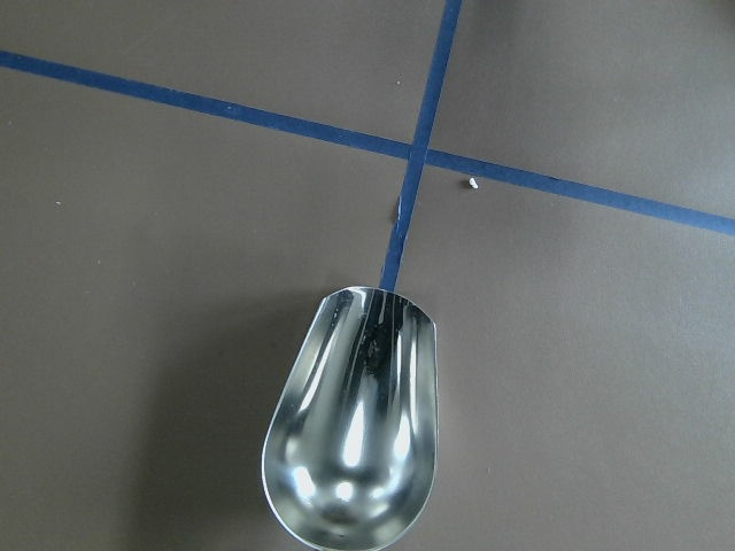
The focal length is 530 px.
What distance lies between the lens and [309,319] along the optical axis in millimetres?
338

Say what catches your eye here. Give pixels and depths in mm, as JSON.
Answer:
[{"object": "shiny metal scoop", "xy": [353, 426], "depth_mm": 315}]

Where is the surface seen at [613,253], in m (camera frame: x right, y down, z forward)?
(0.158, -0.013, 0.342)

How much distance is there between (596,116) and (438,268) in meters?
0.142

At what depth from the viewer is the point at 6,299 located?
334 millimetres

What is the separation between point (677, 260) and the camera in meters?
0.343

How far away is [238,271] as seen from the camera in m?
0.338

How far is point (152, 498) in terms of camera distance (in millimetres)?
334

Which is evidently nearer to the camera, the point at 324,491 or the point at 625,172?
the point at 324,491

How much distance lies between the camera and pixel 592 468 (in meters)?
0.340

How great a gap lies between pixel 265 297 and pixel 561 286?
0.620ft

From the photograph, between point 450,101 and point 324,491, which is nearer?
point 324,491

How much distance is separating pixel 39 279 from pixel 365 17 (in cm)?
26.6

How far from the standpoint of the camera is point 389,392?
31.9cm

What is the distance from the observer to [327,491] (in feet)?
1.030

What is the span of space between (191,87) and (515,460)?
316mm

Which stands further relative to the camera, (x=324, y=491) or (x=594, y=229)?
(x=594, y=229)

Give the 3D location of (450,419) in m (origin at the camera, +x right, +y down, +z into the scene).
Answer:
(0.052, 0.093, 0.339)
